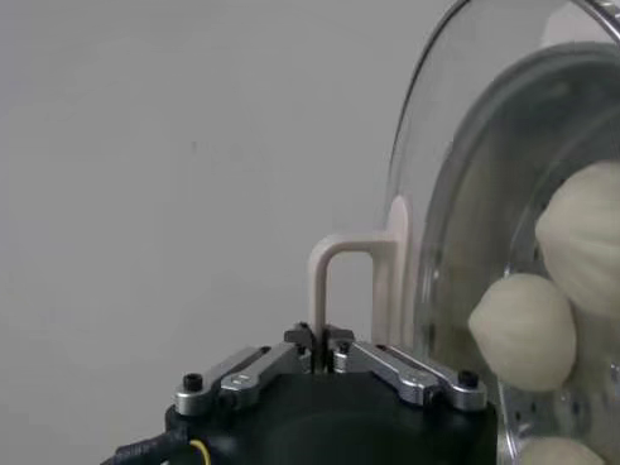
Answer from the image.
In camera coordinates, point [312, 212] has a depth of 501 mm.
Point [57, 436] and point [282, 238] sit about 396 mm from each other.
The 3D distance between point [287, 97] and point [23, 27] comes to 332 mm.
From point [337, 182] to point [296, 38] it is 175 mm.
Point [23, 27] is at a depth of 486 mm.
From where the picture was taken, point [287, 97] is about 491 mm away.
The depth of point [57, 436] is 525 mm.
